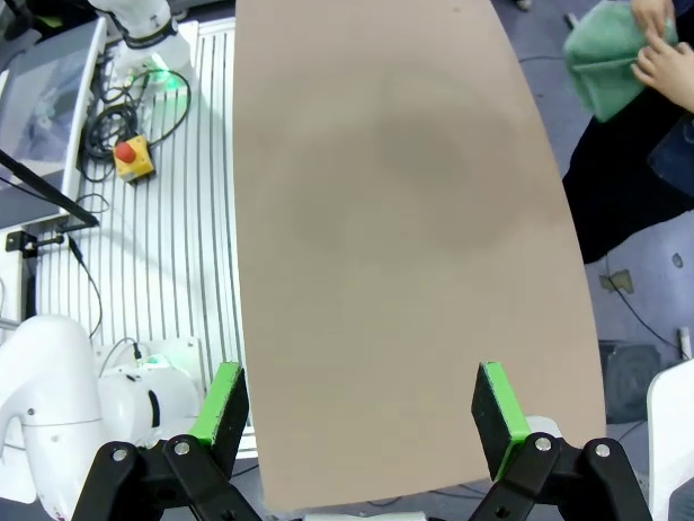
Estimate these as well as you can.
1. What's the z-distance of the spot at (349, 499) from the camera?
21.9 inches
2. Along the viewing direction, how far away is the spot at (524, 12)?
77.4 inches
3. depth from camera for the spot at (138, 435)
18.7 inches
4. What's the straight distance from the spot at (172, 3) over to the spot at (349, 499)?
90.1 inches
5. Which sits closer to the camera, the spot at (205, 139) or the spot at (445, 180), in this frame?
the spot at (445, 180)
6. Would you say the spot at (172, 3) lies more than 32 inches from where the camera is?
yes
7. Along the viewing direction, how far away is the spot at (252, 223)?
25.8 inches
